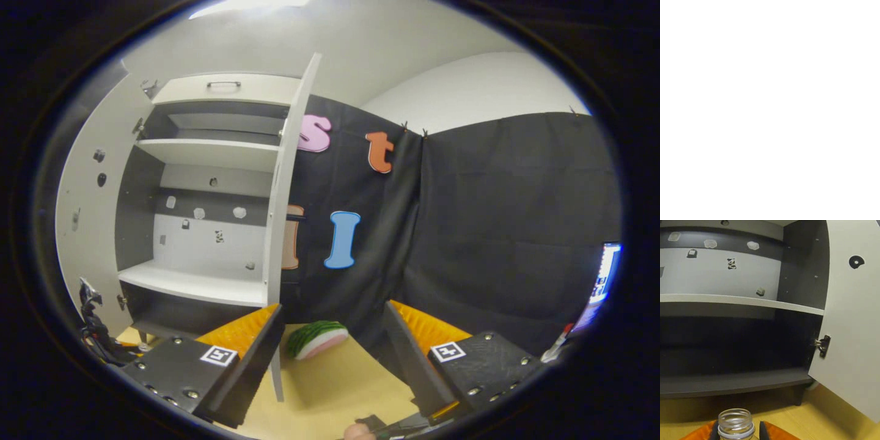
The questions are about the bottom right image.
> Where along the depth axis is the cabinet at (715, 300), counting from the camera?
23.9 centimetres.
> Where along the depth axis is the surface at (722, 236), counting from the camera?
45.4 centimetres.
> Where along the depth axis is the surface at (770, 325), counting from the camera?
58.0 centimetres.
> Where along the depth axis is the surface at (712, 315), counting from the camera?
47.9 centimetres.
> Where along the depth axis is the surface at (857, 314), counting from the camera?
29.7 centimetres.
